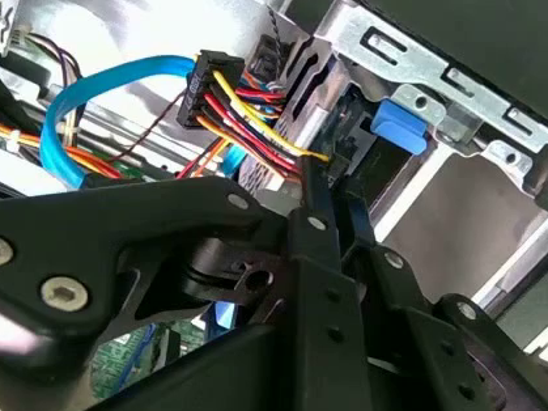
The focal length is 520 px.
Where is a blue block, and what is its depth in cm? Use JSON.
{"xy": [395, 125], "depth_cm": 14.8}
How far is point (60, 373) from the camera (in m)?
0.070
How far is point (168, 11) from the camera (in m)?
0.278
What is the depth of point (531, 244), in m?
0.167
